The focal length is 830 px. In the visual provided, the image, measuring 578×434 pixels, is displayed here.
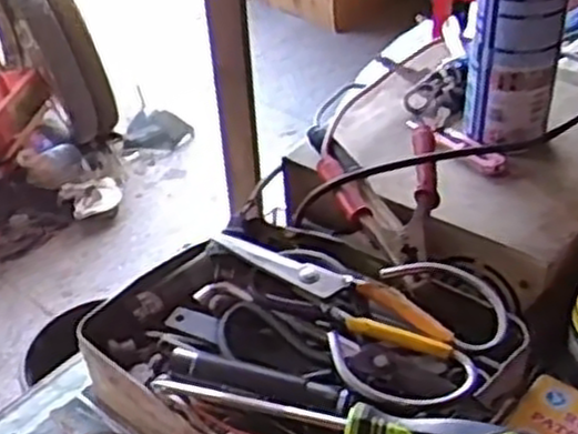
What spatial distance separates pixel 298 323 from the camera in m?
0.57

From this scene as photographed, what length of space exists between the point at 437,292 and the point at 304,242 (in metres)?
0.12

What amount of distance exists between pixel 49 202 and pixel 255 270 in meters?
2.14

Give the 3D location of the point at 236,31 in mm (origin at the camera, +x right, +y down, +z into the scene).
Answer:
(-37, -128, 597)

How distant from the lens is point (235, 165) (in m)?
0.67

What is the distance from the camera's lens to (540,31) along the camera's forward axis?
0.63 m

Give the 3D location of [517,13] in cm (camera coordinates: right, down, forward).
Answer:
(16.2, -14.3, 62.0)

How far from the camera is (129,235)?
248.0cm

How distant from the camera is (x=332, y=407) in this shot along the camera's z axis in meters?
0.48

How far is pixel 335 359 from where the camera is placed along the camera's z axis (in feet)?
1.64

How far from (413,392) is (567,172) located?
0.26 metres

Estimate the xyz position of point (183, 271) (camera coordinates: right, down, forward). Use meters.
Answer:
(-0.077, 0.040, 0.603)

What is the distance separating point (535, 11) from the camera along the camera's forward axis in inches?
24.52

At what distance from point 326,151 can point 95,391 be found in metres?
0.26

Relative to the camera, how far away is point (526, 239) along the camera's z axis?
610 mm

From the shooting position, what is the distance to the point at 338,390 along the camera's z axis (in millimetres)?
496
